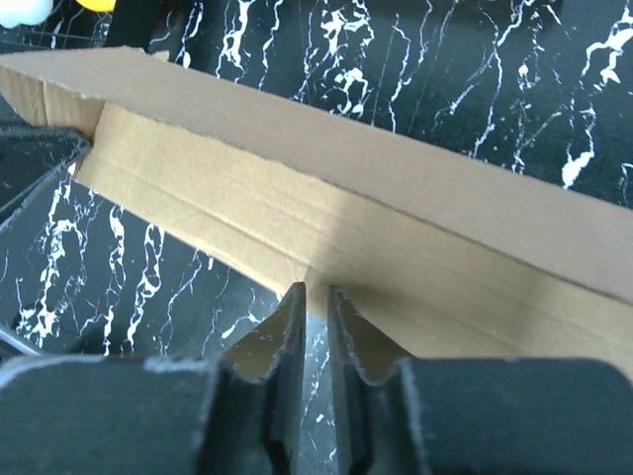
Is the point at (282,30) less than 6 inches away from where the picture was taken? no
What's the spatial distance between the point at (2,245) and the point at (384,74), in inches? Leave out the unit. 19.9
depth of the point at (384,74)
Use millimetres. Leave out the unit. 330
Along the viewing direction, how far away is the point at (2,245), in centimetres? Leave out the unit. 48.5
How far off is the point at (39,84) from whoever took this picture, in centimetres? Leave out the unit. 16.8
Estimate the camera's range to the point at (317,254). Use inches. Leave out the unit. 6.1
